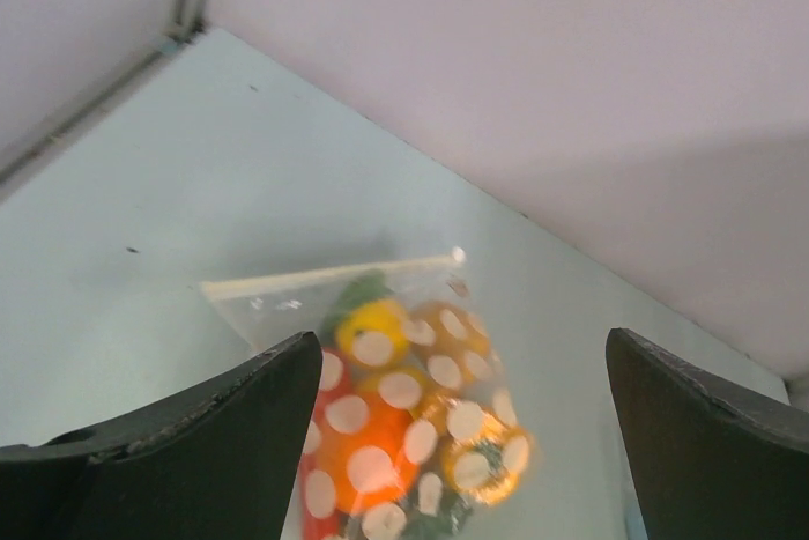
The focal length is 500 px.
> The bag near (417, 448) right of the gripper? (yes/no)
no
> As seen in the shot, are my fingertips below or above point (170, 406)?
above
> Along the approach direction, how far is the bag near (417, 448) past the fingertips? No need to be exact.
2 inches
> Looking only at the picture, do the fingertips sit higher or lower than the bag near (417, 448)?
higher
